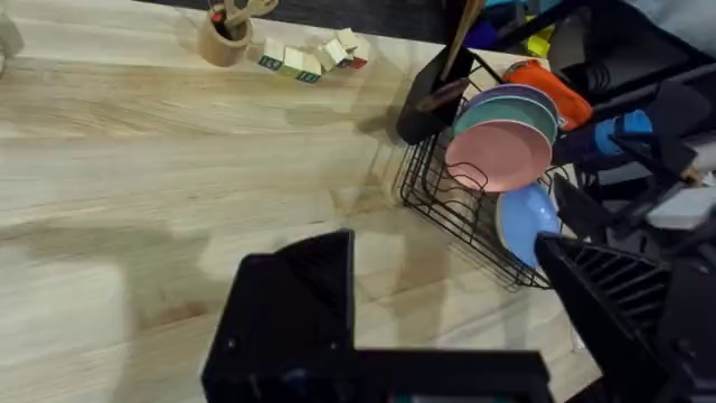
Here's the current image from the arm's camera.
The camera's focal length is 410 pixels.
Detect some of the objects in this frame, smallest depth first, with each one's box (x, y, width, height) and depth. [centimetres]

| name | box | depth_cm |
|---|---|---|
| wooden cup | [197, 10, 56, 57] | 52.8 |
| wooden alphabet block | [258, 38, 27, 33] | 58.1 |
| wooden alphabet block | [277, 47, 28, 31] | 59.8 |
| wooden alphabet block | [323, 39, 26, 28] | 60.5 |
| wooden alphabet block | [312, 45, 24, 27] | 61.0 |
| wooden alphabet block | [296, 54, 26, 30] | 61.1 |
| wooden alphabet block | [336, 28, 23, 26] | 62.1 |
| wooden alphabet block | [351, 38, 19, 31] | 66.7 |
| purple plate | [464, 84, 95, 41] | 68.6 |
| green plate | [454, 96, 103, 47] | 70.7 |
| black wire dish rack | [398, 55, 170, 235] | 71.9 |
| pink plate | [445, 120, 107, 71] | 72.8 |
| blue bowl | [496, 184, 63, 84] | 82.0 |
| orange plastic object | [503, 59, 90, 72] | 90.6 |

